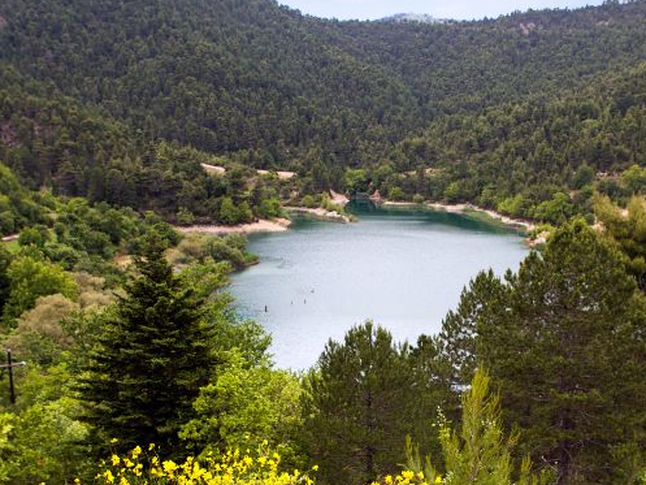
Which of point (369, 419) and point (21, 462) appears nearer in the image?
point (21, 462)

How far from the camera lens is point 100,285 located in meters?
50.2

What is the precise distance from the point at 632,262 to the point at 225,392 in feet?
52.2

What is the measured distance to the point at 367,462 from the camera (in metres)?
15.2

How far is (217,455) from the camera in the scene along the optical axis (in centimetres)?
1240

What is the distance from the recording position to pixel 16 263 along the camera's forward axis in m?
46.6

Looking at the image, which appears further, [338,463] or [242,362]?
[242,362]

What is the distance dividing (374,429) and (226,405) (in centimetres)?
365

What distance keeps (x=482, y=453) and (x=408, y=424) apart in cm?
749

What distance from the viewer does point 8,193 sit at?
71200 millimetres

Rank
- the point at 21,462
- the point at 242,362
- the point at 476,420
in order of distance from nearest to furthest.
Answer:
1. the point at 476,420
2. the point at 21,462
3. the point at 242,362

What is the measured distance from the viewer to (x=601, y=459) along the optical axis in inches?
647

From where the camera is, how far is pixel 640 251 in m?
22.6

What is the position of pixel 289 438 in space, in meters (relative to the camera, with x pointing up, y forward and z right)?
(-5.07, 15.91, -0.85)

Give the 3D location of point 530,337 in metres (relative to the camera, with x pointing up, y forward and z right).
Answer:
(-2.75, 17.46, 6.02)

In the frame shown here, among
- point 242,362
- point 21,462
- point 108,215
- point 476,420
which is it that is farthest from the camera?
point 108,215

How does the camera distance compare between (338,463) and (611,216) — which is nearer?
(338,463)

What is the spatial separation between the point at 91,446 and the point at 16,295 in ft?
111

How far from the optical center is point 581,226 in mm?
19117

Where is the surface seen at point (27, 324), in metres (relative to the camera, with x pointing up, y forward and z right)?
(-4.66, 35.89, -16.52)

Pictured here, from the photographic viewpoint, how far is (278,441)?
635 inches

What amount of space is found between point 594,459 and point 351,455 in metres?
6.89

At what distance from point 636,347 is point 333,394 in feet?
28.8
